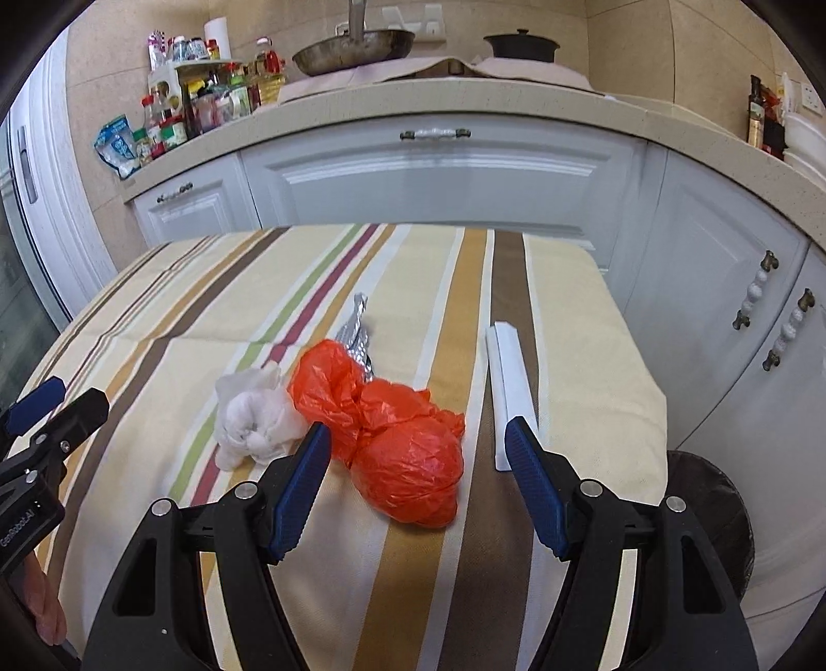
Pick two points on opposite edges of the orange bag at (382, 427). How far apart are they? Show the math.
Actual size: about 4.3 cm
Edge pixels: (353, 483), (405, 385)
Size in pixels = sqrt((405 - 353)^2 + (483 - 385)^2) = 111 px
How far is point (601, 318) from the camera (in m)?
0.205
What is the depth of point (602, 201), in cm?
50.2
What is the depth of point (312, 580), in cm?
10.1
